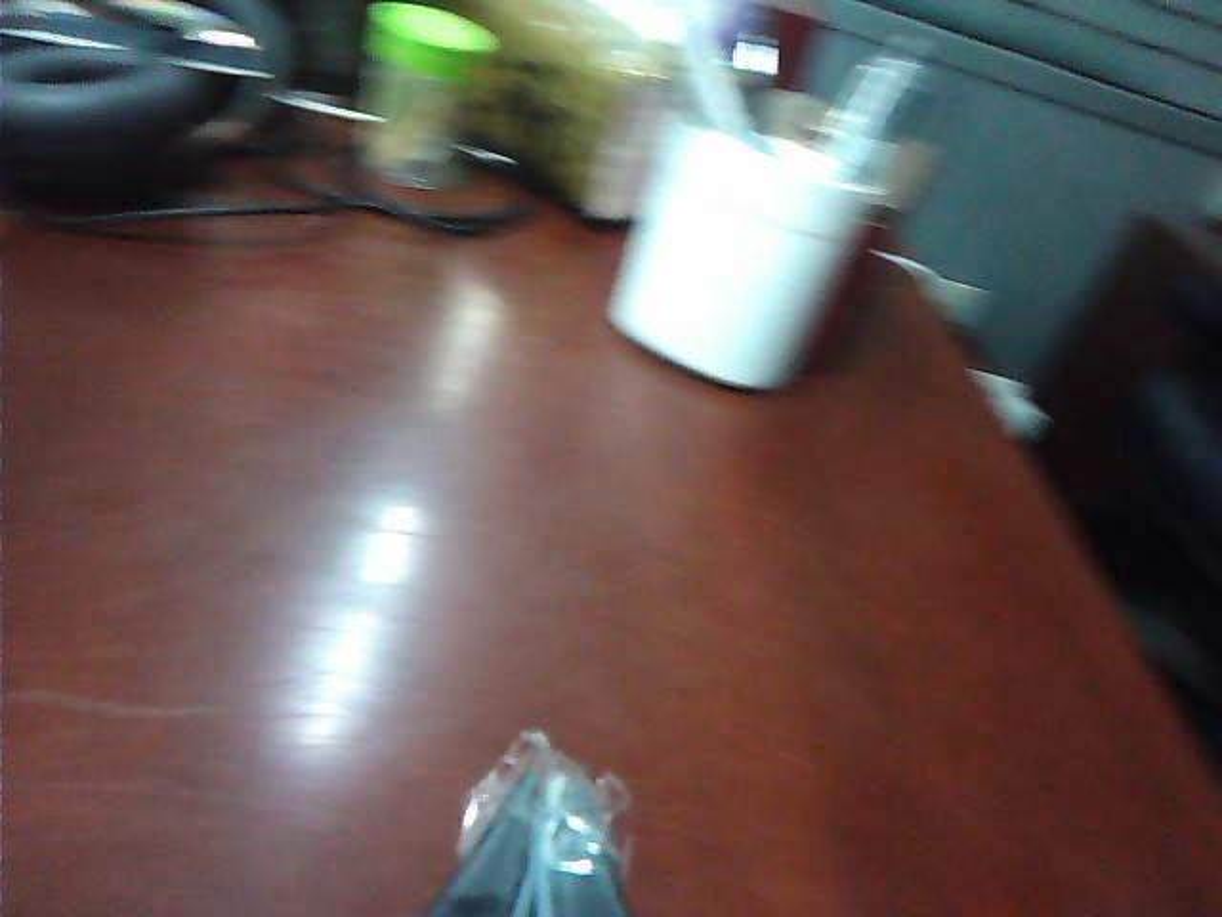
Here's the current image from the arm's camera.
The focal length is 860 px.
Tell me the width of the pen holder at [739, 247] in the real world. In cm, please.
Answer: 9.0 cm.
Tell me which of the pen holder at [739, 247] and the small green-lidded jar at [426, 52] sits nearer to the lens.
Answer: The pen holder.
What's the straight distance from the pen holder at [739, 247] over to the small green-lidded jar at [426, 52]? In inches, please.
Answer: 7.8 in.
